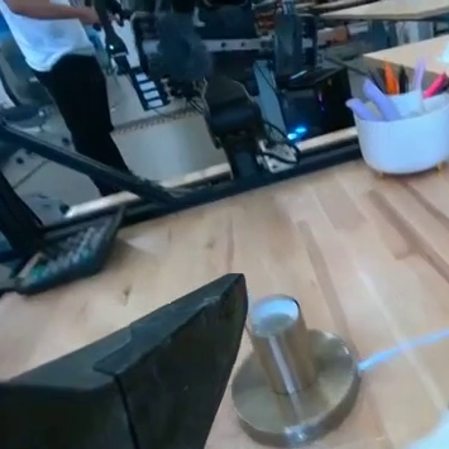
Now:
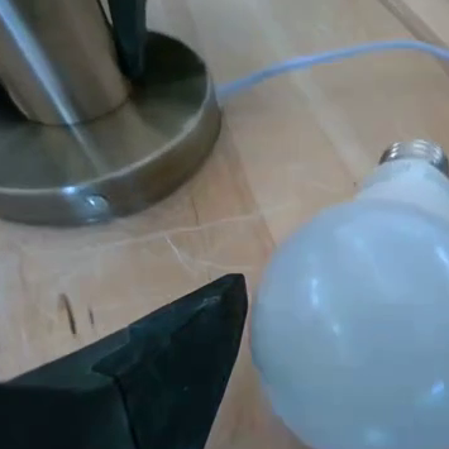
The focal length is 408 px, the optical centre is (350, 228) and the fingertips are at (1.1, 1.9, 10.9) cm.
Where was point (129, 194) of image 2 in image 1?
[316, 430]
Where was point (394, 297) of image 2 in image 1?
out of view
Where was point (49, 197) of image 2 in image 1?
[279, 435]
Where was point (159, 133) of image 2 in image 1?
[331, 396]
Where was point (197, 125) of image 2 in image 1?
[349, 389]
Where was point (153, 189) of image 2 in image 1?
[329, 424]
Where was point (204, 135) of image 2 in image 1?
[352, 393]
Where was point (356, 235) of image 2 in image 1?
out of view
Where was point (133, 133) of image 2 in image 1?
[318, 395]
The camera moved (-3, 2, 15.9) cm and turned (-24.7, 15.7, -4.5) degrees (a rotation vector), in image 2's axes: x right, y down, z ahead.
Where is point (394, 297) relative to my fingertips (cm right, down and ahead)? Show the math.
Match in image 1: out of view, so can't triangulate
Estimated depth: about 8.5 cm
Right of the camera = (x - centre x) * depth / focal length = (394 - 350) * 8.5 / 408 = 0.9 cm
Down from the camera = (y - centre y) * depth / focal length = (297 - 228) * 8.5 / 408 = 1.4 cm
Offset = (right, down, depth) - fingertips = (0.9, 1.4, 8.5) - (1.1, 1.9, 10.9) = (-0.2, -0.5, -2.4) cm
Is that point where the fingertips would close? maybe
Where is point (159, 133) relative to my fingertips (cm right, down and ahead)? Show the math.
Match in image 1: (331, 396)
Lens distortion: small
With the camera's turn undone = (331, 396) rotated by (24.7, -15.7, 4.5) degrees = (213, 208)
Disparity in y = 208 - 133 = 75 px
Pixels from centre = 208 - 228 = -20 px
Depth = (focal length * move down - pixels from centre * move ahead) / disparity = (408 * 2 - (-20) * 15.9) / 75 = (816 - (-318)) / 75 = 1134 / 75 = 15.1 cm
Right of the camera = (x - centre x) * depth / focal length = (159 - 350) * 15.1 / 408 = -7.1 cm
Down from the camera = (y - centre y) * depth / focal length = (133 - 228) * 15.1 / 408 = -3.5 cm
Offset = (right, down, depth) - fingertips = (-7.1, -3.5, 15.1) - (1.1, 1.9, 10.9) = (-8.2, -5.4, 4.2) cm
Is that point where the fingertips would close? no
